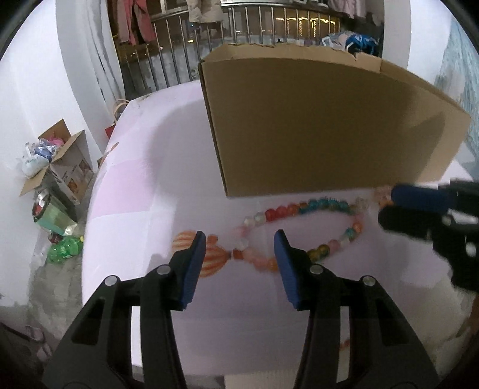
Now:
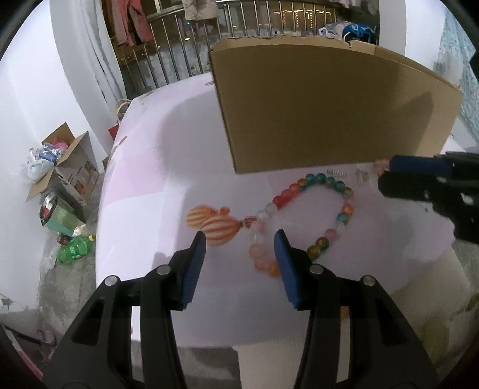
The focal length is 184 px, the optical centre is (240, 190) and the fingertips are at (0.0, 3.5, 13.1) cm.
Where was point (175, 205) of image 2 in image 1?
[162, 225]
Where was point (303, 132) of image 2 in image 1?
[302, 156]
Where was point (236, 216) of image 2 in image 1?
[225, 246]
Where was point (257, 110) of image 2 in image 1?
[252, 131]
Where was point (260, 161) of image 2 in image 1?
[252, 184]
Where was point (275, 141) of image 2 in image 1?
[270, 165]
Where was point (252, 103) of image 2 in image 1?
[247, 123]
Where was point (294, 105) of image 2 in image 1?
[293, 127]
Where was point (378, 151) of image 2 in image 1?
[379, 177]
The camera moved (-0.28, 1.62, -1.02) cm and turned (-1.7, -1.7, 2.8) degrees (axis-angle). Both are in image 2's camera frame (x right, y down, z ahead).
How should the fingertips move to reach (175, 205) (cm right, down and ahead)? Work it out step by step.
Match in image 1: (162, 225)
Lens distortion: too large to triangulate
Depth ≈ 16.3 cm
Right of the camera ≈ -6.0 cm
Down from the camera ≈ 1.3 cm
From the fingertips = (right, down, depth) - fingertips = (-6.0, 1.3, 16.3) - (0.0, 3.5, 13.1) = (-6.0, -2.2, 3.2) cm
Would closing now pinch that exact spot? no
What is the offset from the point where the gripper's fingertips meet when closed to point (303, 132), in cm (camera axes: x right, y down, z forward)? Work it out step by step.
Match in image 1: (302, 156)
Lens distortion: too large to triangulate
Depth ≈ 13.9 cm
Right of the camera ≈ 5.2 cm
Down from the camera ≈ -4.8 cm
From the fingertips = (right, down, depth) - fingertips = (5.2, -4.8, 13.9) - (0.0, 3.5, 13.1) = (5.2, -8.3, 0.8) cm
Would closing now pinch that exact spot? no
